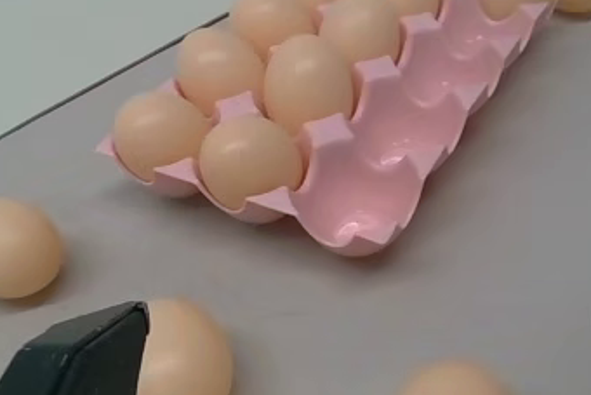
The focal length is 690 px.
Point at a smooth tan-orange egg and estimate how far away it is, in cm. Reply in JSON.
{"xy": [306, 82], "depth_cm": 27.9}
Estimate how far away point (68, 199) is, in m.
0.305
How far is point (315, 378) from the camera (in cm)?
22.7
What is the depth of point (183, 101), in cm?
28.2
